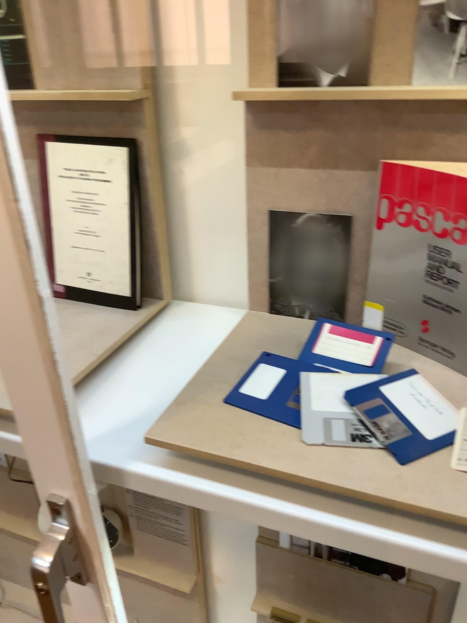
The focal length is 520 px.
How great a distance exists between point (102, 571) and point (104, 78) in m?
0.59

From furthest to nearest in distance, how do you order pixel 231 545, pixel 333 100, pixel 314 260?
pixel 231 545
pixel 314 260
pixel 333 100

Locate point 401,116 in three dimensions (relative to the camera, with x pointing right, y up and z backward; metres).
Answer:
(0.19, 0.21, -0.57)

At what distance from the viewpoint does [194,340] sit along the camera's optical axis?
0.71 meters

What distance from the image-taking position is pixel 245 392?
1.79ft

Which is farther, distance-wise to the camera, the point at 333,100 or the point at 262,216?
the point at 262,216

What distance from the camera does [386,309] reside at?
0.64 m

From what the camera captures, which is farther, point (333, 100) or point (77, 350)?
point (77, 350)

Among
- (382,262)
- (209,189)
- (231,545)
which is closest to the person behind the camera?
(382,262)

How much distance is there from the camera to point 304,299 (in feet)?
2.28

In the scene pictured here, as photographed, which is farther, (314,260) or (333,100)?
(314,260)

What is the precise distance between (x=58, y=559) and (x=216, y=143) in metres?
0.53

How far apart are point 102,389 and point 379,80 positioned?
480 millimetres

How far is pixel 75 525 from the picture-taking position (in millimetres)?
512

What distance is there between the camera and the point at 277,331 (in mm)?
682

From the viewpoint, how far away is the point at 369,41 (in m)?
0.57

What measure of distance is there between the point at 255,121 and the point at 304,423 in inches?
14.6

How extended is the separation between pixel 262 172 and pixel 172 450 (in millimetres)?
353

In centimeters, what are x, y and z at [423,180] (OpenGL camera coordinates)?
(20, 13, -54)

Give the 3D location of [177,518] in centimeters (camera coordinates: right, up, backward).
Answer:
(-11, -43, -105)

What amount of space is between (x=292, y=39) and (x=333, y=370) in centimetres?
37

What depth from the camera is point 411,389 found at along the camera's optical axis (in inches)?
20.7

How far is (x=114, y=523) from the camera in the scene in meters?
1.10
